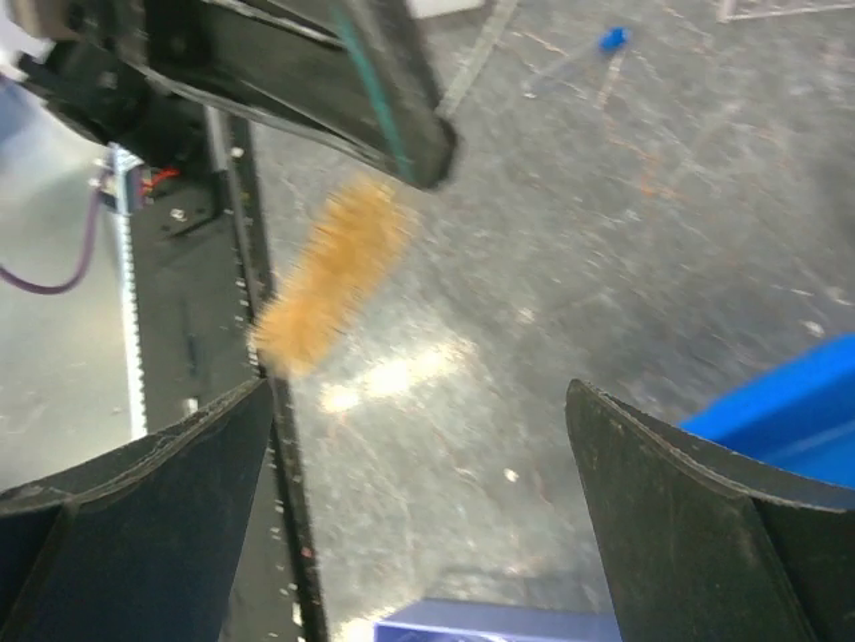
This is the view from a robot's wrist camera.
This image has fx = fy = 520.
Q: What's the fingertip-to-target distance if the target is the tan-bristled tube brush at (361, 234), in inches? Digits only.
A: 2
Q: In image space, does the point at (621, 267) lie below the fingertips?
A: No
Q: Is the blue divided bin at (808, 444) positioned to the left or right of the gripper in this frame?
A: right
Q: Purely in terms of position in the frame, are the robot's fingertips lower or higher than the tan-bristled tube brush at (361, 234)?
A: Lower
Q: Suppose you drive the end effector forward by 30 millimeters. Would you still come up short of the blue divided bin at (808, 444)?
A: Yes
